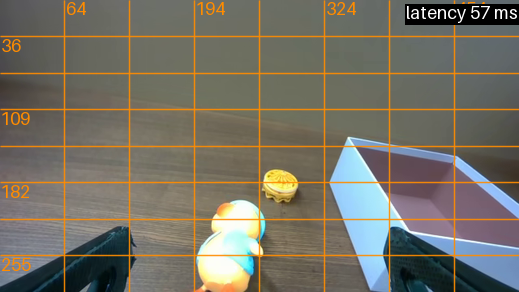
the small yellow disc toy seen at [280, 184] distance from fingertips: 0.29 meters.
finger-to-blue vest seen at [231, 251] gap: 0.15 meters.
